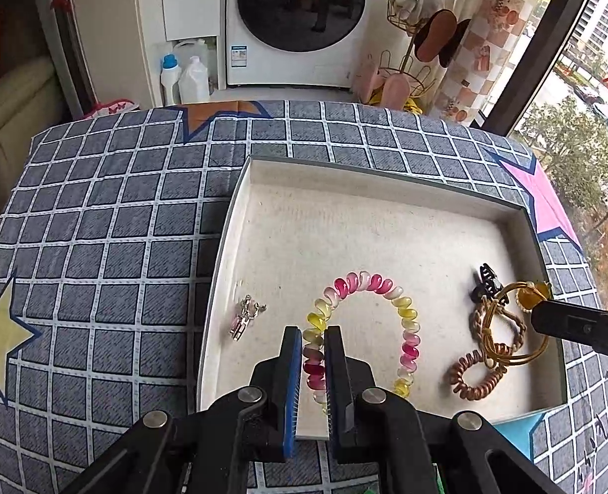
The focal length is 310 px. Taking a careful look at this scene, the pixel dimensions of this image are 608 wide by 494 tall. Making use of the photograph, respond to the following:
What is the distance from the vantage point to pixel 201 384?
6.30 inches

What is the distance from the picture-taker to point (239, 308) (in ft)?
0.71

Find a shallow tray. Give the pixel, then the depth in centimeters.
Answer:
[224, 255], 21.3 centimeters

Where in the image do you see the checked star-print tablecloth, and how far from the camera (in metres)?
(112, 240), 0.236 metres

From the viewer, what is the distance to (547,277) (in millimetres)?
226

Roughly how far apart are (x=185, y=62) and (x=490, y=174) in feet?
4.00

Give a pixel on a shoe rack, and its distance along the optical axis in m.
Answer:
(404, 63), 1.130 m

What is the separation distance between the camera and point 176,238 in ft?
0.80

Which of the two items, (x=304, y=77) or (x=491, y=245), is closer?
(x=491, y=245)

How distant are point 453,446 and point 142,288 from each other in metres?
0.23

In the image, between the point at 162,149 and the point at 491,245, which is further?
the point at 162,149

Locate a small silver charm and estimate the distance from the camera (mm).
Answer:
(243,323), 201 mm

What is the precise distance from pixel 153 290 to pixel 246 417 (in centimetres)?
18.1

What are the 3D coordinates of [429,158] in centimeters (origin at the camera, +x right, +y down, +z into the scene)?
(14.9, -10.6, 33.5)

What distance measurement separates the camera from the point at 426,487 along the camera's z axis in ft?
0.14

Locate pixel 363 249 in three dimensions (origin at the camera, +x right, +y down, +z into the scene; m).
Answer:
(0.050, 0.002, 0.253)

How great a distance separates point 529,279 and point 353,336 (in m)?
0.20

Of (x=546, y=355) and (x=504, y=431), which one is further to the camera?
(x=546, y=355)

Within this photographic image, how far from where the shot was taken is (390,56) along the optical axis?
115.4 cm

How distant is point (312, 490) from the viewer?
15.7 cm

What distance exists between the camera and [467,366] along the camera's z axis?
0.20 meters
